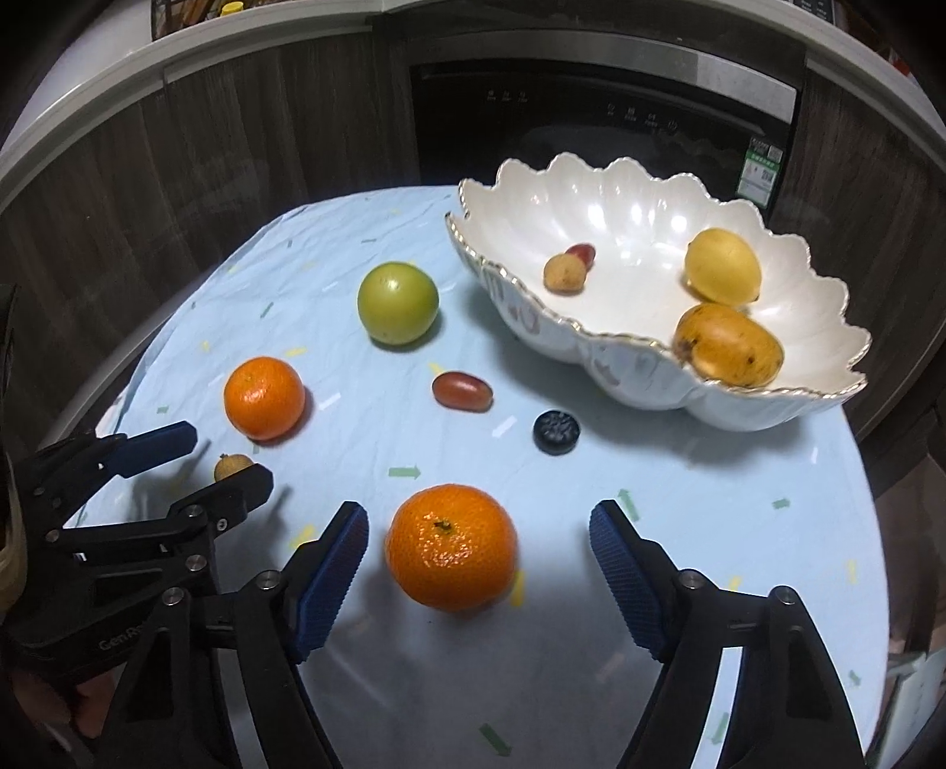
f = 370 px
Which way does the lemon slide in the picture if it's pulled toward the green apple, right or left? left
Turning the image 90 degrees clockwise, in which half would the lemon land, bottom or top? bottom
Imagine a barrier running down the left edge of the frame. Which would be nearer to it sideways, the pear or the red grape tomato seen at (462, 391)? the red grape tomato
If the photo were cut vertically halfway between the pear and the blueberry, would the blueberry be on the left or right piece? left
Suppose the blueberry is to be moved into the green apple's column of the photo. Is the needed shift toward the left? yes
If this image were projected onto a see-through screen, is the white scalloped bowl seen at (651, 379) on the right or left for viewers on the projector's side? right
